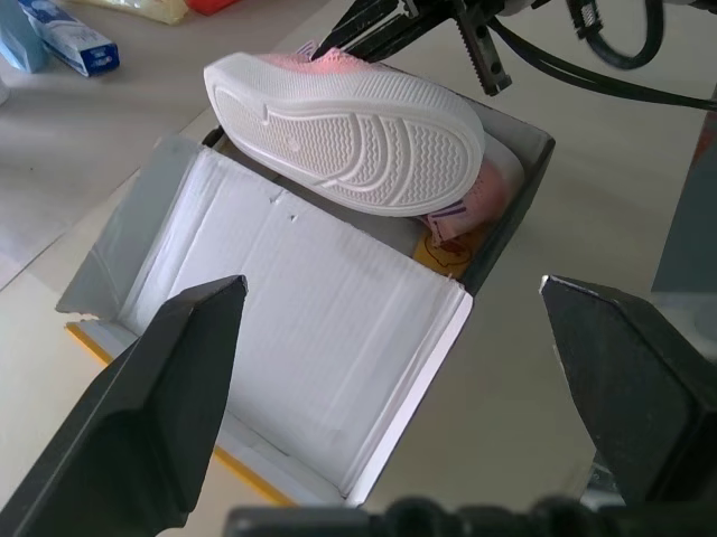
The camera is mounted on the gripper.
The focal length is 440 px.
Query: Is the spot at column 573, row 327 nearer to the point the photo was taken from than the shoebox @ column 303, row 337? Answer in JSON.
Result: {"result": true}
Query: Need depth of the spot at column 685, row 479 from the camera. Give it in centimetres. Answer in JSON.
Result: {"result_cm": 6.1}
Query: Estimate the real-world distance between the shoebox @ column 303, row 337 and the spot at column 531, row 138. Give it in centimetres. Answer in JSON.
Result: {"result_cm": 19.2}
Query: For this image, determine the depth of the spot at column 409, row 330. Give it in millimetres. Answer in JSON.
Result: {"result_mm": 210}
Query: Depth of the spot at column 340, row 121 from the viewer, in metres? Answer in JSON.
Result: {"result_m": 0.195}
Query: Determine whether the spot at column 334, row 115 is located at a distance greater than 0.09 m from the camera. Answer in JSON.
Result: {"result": true}
